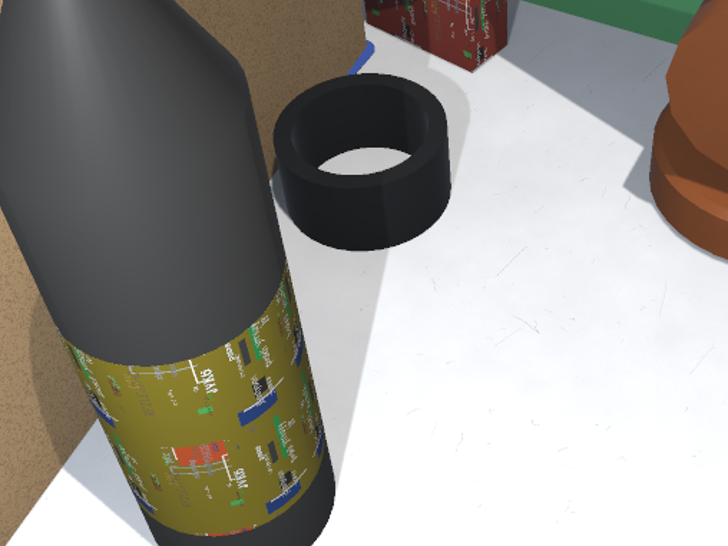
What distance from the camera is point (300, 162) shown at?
2.050ft

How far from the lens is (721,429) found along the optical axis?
1.775ft

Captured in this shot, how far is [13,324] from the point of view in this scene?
0.502 meters

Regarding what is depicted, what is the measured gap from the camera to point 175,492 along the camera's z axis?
1.515 ft

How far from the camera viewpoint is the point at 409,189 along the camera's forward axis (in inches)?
24.32

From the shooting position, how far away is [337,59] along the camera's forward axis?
2.398 ft

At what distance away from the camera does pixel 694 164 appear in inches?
24.11

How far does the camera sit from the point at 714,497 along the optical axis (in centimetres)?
51.7

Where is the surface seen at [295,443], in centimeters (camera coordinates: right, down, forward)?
(-2.8, 6.9, 47.1)

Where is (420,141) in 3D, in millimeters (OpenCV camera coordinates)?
(33, -76, 672)

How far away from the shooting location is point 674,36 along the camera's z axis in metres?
1.007

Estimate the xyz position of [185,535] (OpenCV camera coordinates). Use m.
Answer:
(-0.075, 0.110, 0.489)
